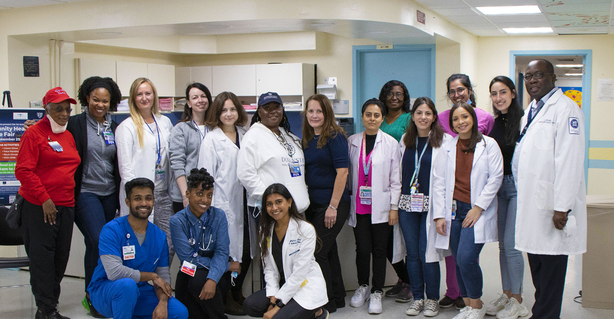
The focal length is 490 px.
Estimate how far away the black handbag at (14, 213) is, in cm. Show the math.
Edge pixels: (18, 192), (13, 229)
True size ≈ 23.2 cm
Size in pixels = √((18 - 13)² + (229 - 192)²) = 37 px
Distance = focal length × true size / size in pixels = 490 × 23.2 / 37 = 307.2 cm
